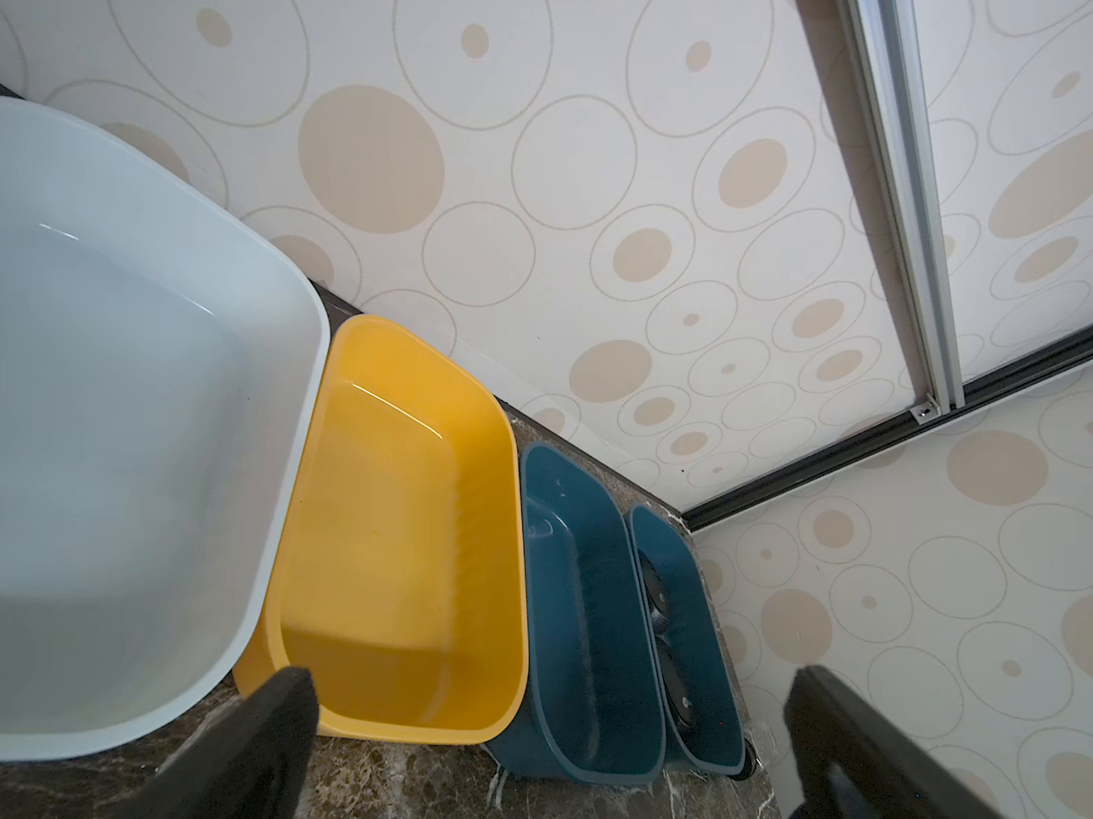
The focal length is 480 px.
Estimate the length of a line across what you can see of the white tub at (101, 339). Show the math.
True size ≈ 25.7 cm
Edge pixels: (100, 130), (100, 749)
Size in the image = 749 − 130 = 619 px
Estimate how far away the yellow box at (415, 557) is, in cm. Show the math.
True size ≈ 24.9 cm
Edge pixels: (362, 737), (469, 376)
Size in the image = √((469 − 362)² + (737 − 376)²) = 377 px
Depth = focal length × true size ÷ size in the image = 480 × 24.9 ÷ 377 = 31.7 cm
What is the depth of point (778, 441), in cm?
77.2
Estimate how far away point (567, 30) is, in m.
0.319
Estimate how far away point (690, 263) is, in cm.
48.3
